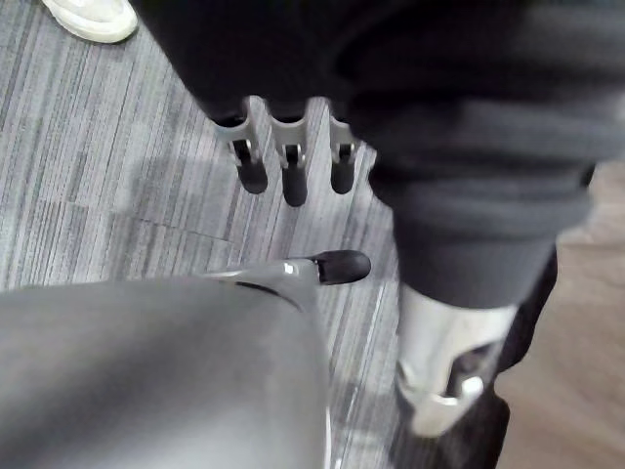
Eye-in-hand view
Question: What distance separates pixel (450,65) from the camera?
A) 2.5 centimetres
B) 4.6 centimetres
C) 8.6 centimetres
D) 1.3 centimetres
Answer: B

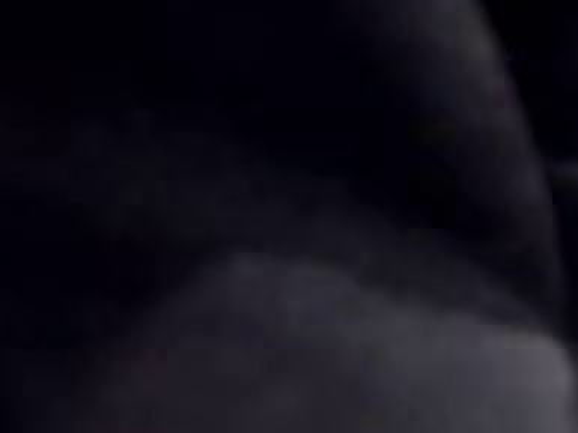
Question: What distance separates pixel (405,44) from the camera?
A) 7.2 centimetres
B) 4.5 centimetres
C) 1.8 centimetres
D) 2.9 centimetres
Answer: A

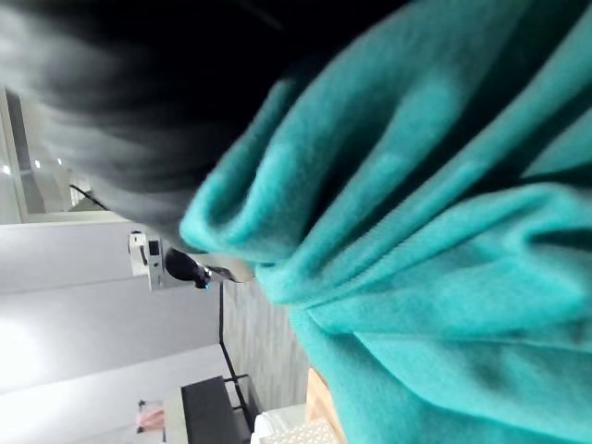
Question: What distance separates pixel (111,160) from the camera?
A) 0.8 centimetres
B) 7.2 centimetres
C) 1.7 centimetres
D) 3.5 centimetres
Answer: B

